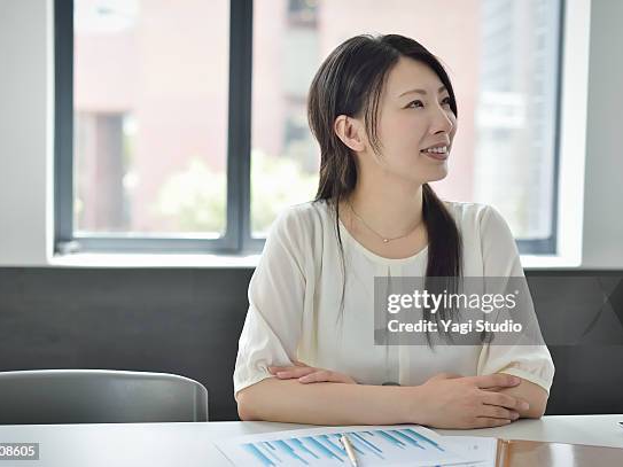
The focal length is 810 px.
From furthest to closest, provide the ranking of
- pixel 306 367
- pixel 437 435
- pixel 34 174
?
pixel 34 174
pixel 306 367
pixel 437 435

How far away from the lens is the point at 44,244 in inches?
97.9

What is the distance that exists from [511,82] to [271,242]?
1.60 metres

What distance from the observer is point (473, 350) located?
171 cm

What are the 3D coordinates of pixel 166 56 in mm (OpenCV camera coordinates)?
(-498, -608, 2798)

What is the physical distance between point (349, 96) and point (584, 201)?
4.16ft

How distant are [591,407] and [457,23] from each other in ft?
4.64

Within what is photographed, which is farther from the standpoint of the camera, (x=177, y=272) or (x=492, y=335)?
(x=177, y=272)

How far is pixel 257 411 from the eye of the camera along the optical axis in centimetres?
145

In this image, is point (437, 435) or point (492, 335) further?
point (492, 335)

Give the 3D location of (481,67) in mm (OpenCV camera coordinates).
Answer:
(623, -610, 2983)

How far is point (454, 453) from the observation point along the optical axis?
1.21 metres

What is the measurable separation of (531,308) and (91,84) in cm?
173

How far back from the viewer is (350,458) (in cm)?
117

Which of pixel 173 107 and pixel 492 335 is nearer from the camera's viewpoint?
pixel 492 335

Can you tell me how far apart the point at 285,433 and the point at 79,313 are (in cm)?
133

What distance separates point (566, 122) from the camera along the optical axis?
9.22 ft

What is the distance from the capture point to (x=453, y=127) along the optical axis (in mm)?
1756

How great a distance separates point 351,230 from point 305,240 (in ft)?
0.38

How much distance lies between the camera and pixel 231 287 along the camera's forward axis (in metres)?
2.53

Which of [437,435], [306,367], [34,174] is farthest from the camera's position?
[34,174]

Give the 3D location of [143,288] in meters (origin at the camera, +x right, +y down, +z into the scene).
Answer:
(-0.51, 0.17, 2.50)

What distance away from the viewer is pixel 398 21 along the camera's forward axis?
288 centimetres
